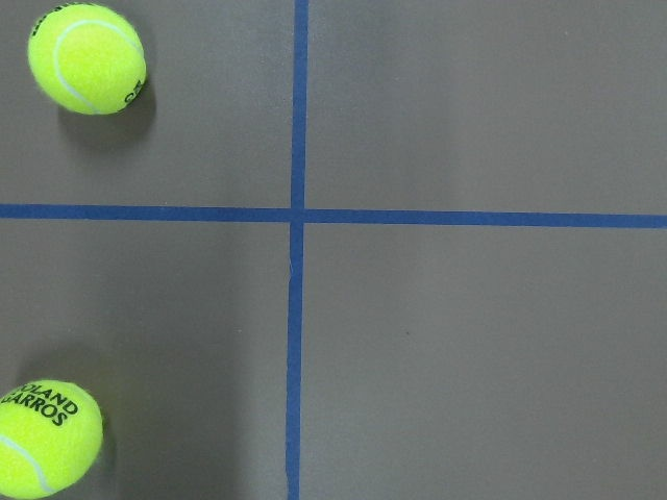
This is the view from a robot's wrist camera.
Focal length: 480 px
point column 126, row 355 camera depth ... 33.8 centimeters
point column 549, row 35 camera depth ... 36.8 centimeters
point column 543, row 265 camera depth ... 35.8 centimeters
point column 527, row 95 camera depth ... 36.4 centimeters
